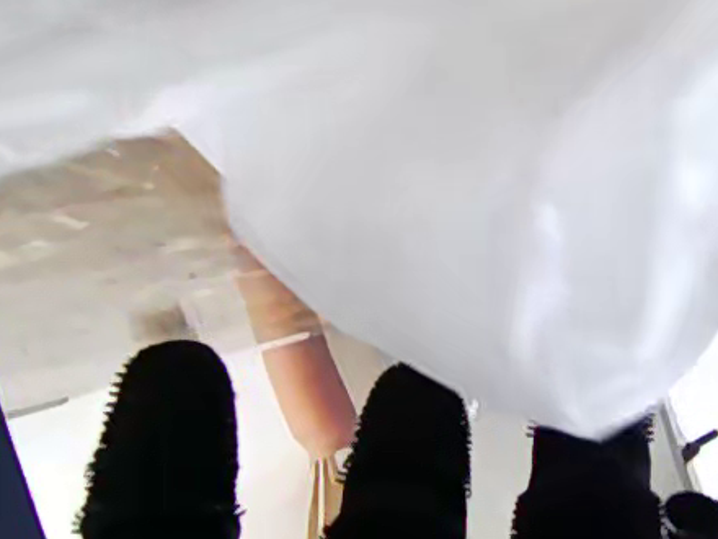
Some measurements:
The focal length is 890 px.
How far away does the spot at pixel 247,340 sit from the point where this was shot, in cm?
Approx. 56.4 cm.

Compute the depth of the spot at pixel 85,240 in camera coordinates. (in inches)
Approx. 8.6 in.

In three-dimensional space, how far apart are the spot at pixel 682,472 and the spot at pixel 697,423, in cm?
Approx. 7.9 cm.

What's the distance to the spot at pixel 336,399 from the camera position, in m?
Approx. 0.795 m.

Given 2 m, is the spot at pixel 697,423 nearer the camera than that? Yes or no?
Yes.

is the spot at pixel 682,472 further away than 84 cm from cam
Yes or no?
Yes.

